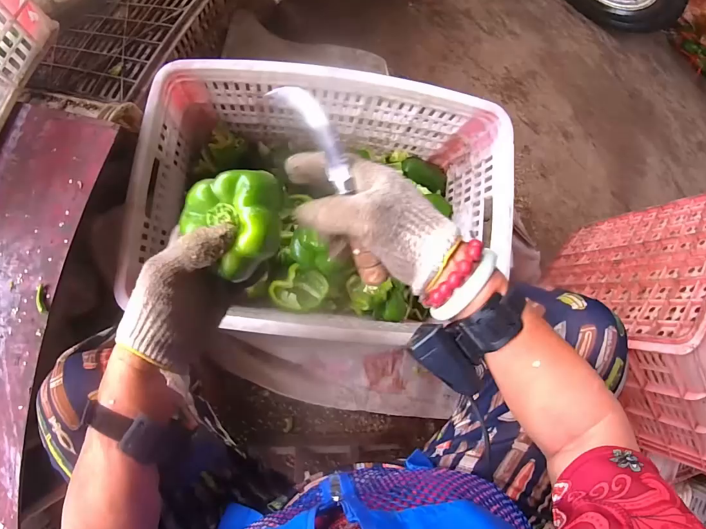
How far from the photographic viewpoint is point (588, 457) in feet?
0.750

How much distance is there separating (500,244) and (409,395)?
39.5cm

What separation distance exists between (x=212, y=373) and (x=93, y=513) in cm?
52.3

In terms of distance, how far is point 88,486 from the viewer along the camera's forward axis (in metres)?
0.213

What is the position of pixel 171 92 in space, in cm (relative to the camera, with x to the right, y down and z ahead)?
(-25.4, -25.7, 49.5)

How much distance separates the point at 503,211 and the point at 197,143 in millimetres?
511

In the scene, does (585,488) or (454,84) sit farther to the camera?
(454,84)

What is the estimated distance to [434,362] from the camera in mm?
306

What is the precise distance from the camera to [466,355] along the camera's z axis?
305mm

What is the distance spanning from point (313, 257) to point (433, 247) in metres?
0.369

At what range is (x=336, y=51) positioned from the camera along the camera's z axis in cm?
76.7

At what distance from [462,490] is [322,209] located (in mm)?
239

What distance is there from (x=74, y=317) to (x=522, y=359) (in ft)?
2.477

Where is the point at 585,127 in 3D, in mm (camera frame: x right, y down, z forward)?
(624, -376, 886)

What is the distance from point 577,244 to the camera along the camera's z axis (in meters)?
0.788

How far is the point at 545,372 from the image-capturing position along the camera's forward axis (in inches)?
10.90

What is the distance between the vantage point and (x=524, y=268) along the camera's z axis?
824 mm

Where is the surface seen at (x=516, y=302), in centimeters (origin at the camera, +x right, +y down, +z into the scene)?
(12.9, 2.7, 29.3)

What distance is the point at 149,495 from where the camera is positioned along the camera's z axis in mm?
251
